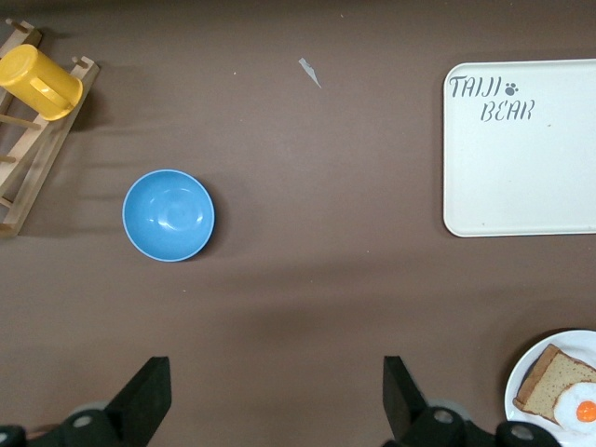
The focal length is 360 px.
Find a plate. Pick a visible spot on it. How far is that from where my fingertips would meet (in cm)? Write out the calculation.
Where the fingertips would meet: at (278, 364), depth ≈ 16.4 cm
Plate: at (520, 118), depth ≈ 55.1 cm
Ahead = object depth - fingertip depth = 55.1 - 16.4 = 38.7 cm
Right of the fingertips ≈ 34.8 cm
Down from the fingertips ≈ -23.0 cm
Distance = √(ahead² + right² + down²) = √(38.7² + 34.8² + (-23.0)²) = 56.9 cm
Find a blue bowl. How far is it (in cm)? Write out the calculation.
Position in the image: (169, 213)
Edge pixels: (168, 169), (168, 261)
Size in pixels = 261 - 169 = 92 px
Physical size ≈ 13.5 cm
Distance from the camera = focal length × physical size / size in pixels = 360 × 13.5 / 92 = 52.8 cm
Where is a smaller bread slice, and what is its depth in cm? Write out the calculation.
Position in the image: (555, 372)
Edge pixels: (537, 415), (574, 358)
Size in pixels = √((574 - 537)² + (415 - 358)²) = 68 px
Physical size ≈ 10.6 cm
Distance from the camera = focal length × physical size / size in pixels = 360 × 10.6 / 68 = 56.1 cm
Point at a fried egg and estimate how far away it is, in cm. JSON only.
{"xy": [575, 402], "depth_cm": 55.2}
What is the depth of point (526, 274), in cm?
57.3
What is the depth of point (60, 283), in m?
0.582
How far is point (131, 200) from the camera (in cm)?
52.5
